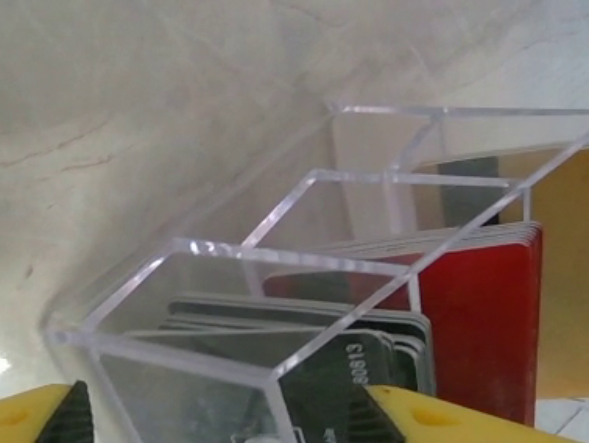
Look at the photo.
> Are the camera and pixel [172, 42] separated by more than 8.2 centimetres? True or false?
true
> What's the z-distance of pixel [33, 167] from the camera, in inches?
approximately 4.2 inches
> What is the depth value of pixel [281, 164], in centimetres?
approximately 16.0 centimetres
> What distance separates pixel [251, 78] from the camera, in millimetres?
approximately 143 millimetres
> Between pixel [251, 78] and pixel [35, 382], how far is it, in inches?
approximately 3.2 inches
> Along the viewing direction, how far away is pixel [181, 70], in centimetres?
approximately 12.6 centimetres
